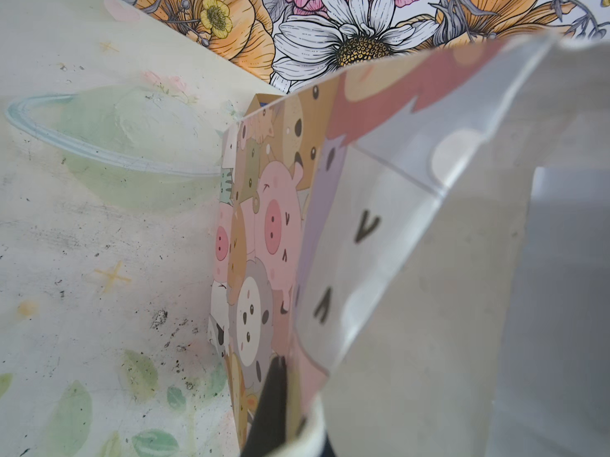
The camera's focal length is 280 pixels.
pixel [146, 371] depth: 0.25 m
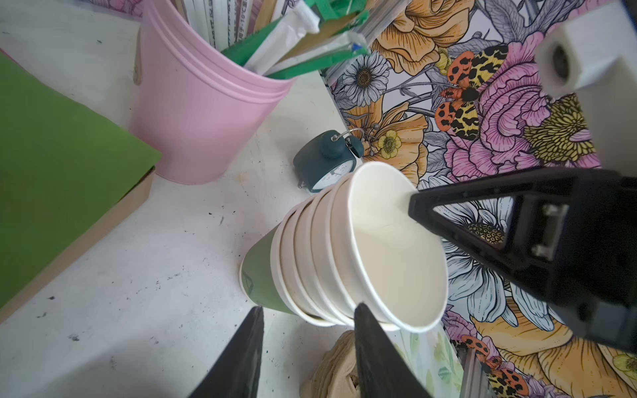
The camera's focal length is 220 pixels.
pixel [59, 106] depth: 0.16 m
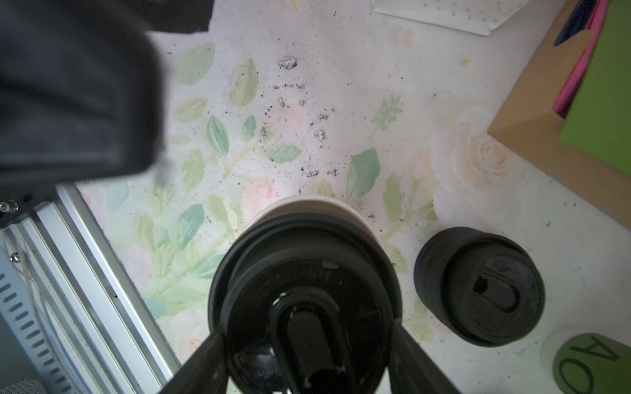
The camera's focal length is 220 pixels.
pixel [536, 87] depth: 0.18 m
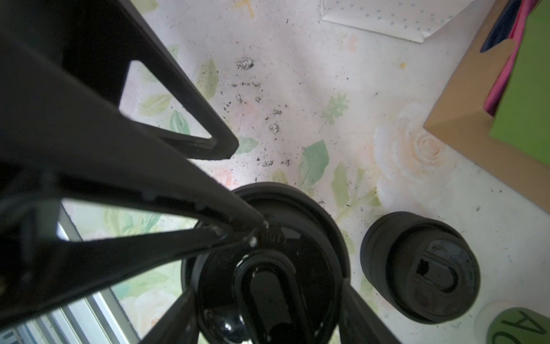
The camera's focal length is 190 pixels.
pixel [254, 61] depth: 0.21 m
